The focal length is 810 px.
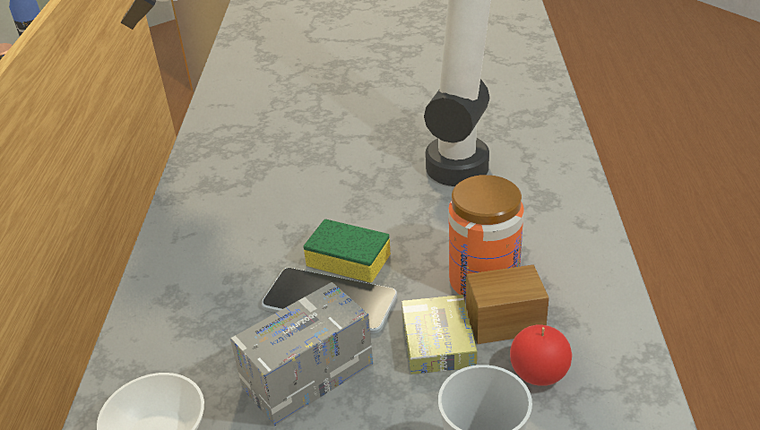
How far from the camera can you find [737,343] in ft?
6.807

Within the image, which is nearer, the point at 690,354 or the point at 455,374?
the point at 455,374

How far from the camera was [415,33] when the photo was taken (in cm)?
153.2

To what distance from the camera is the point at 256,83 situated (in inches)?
55.54

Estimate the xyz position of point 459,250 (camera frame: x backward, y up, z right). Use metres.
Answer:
(-0.915, -0.040, 0.089)

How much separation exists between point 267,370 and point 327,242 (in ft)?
0.824

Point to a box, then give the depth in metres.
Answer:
(303, 352), 0.801 metres

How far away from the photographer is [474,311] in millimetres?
889

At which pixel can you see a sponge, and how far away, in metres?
(347, 250), 0.988 metres

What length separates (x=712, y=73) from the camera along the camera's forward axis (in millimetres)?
3176

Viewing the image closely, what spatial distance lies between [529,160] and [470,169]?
10.9 cm

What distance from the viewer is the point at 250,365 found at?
0.802 meters

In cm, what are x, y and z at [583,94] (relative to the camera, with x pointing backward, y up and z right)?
(-310.8, 46.1, 77.9)

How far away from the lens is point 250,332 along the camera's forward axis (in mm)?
826

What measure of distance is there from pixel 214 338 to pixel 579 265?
17.48 inches

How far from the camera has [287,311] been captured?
0.847 metres

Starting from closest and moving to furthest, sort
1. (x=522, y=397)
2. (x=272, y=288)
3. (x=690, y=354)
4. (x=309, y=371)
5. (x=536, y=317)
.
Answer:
(x=522, y=397), (x=309, y=371), (x=536, y=317), (x=272, y=288), (x=690, y=354)

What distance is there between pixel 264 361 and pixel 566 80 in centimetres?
79.6

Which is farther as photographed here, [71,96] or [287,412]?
[71,96]
